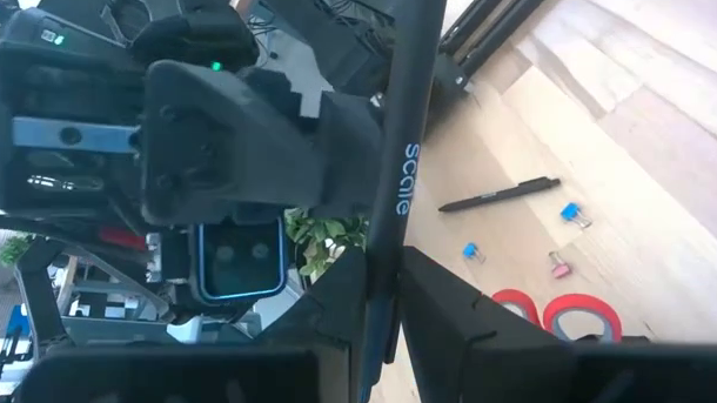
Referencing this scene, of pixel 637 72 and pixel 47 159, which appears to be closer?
pixel 47 159

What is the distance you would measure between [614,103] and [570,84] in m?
0.05

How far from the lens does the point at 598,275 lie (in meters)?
0.33

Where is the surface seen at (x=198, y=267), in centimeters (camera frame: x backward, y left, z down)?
(-18.1, 7.7, 3.2)

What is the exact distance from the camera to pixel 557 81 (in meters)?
0.40

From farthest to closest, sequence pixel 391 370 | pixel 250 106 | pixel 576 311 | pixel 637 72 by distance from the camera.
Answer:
pixel 391 370 > pixel 637 72 > pixel 576 311 > pixel 250 106

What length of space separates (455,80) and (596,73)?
6.29 inches

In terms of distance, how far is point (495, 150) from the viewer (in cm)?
44.3

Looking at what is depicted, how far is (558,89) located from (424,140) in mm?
182

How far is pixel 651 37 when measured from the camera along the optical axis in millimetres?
343

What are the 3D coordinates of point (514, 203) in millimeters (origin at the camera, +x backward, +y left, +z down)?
(-410, -165, 2)

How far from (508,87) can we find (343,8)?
0.21 m

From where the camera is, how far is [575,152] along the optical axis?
1.221 ft

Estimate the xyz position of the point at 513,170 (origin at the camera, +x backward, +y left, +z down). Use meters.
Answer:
(-0.420, -0.168, -0.033)

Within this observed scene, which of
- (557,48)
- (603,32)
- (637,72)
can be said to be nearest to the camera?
(637,72)

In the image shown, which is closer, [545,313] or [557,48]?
[545,313]

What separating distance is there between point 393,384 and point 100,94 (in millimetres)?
455

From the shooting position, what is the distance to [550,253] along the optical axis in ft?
1.21

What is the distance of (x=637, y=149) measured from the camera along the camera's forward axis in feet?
1.09

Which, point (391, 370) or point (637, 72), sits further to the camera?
point (391, 370)

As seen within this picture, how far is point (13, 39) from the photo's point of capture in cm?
12.0

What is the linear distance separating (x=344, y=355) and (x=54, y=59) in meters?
0.15

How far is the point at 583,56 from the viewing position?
38.6cm
